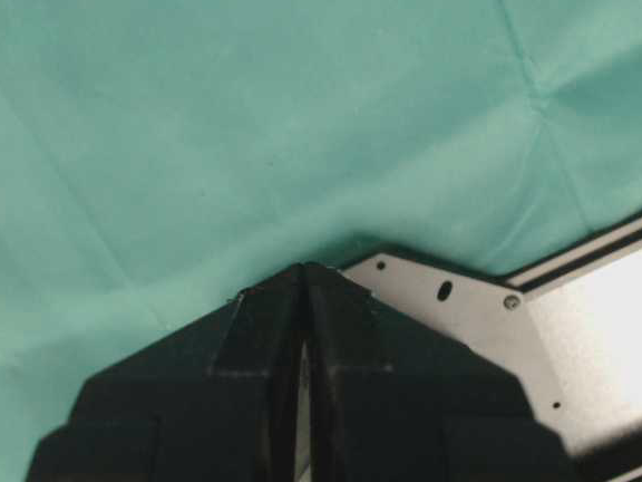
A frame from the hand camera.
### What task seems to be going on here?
Unclear, perhaps handling the cloth

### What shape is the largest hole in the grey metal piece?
An elongated oval

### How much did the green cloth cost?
Can't tell from a photo

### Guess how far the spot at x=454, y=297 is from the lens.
approx. 0.145 meters

